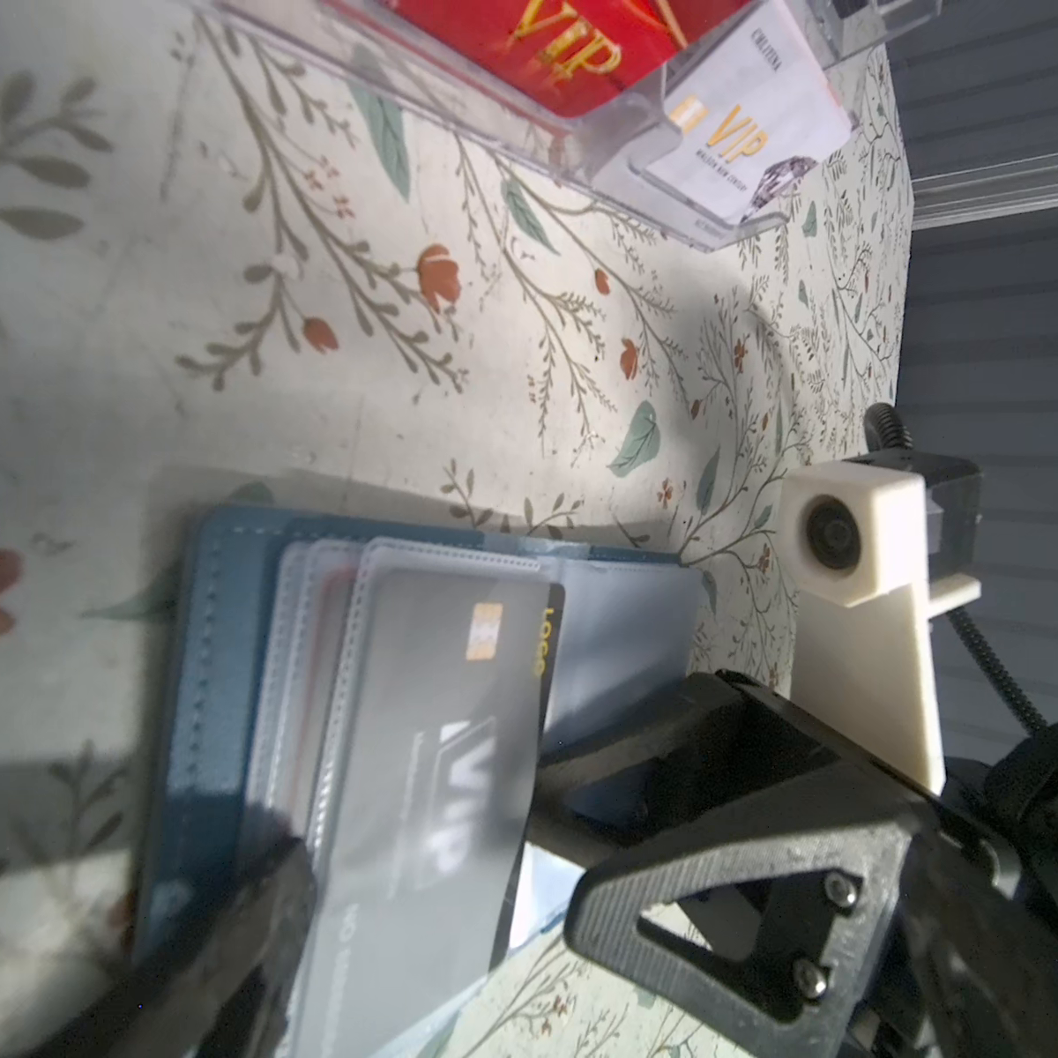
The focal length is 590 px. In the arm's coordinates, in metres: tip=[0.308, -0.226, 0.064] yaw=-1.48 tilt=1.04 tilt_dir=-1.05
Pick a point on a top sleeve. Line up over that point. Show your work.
Top sleeve: pixel (352, 733)
Where the gripper would land: (422, 798)
Error right in the picture: about -0.014 m
Error up in the picture: about 0.018 m
Picture right, in the arm's axes = (cos(yaw), sin(yaw)) = (cos(-1.48), sin(-1.48)) = (0.091, -0.996)
Picture up, in the arm's axes = (-sin(yaw), cos(yaw)) = (0.996, 0.091)
Move = error right * picture right + error up * picture up = -0.014 * (0.091, -0.996) + 0.018 * (0.996, 0.091) = (0.017, 0.016) m
Target = tip + move = (0.308, -0.226) + (0.017, 0.016) = (0.325, -0.210) m
Length of the move = sqrt(0.017^2 + 0.016^2) = 0.023 m
Lined up already (within 0.02 m)? 0.023 >= 0.02, so no
